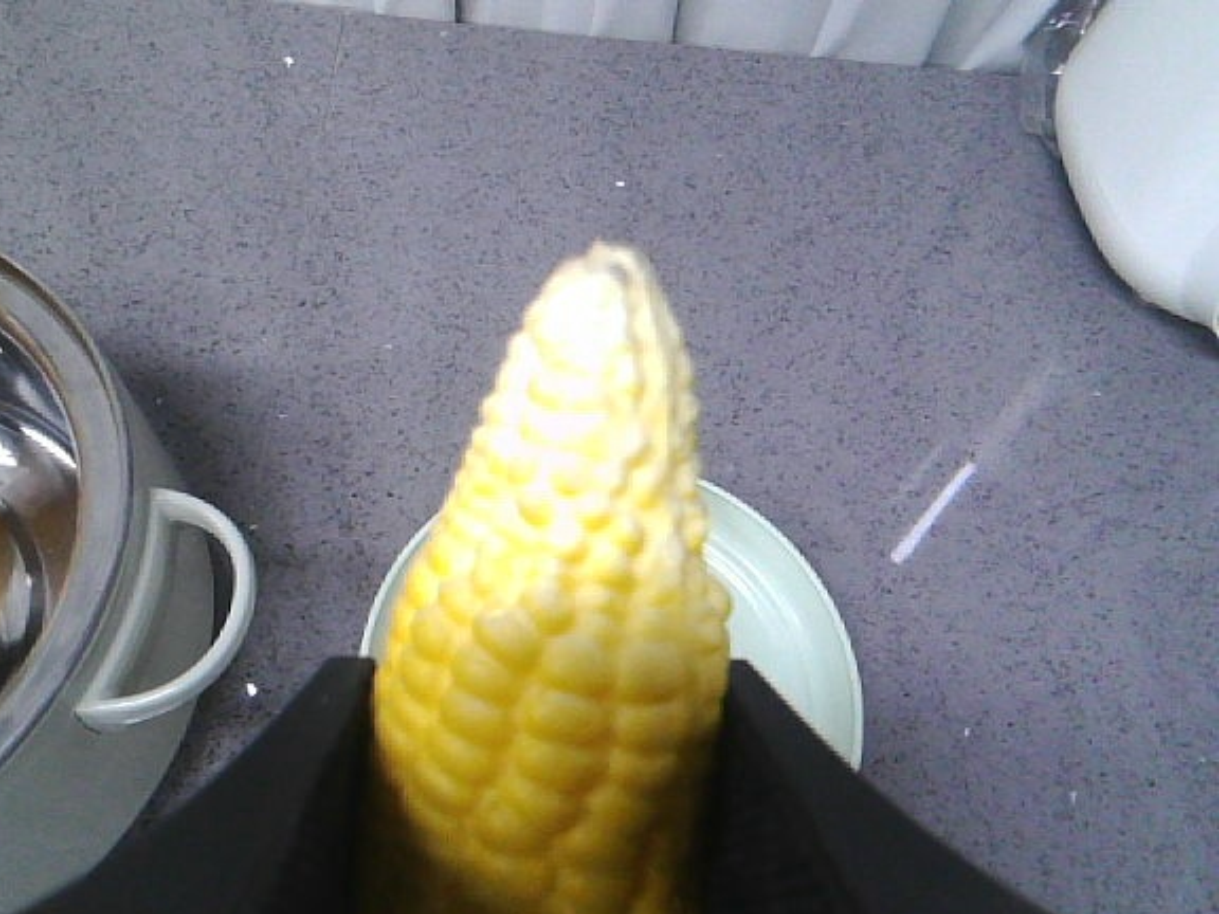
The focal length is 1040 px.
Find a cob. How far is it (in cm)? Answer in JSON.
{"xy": [549, 688], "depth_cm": 9.4}
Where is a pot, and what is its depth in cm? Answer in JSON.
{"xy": [26, 728], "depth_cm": 28.1}
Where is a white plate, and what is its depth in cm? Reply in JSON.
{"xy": [788, 633], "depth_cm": 41.3}
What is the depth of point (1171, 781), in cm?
40.7
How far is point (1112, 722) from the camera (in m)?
0.415
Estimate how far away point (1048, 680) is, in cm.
42.1
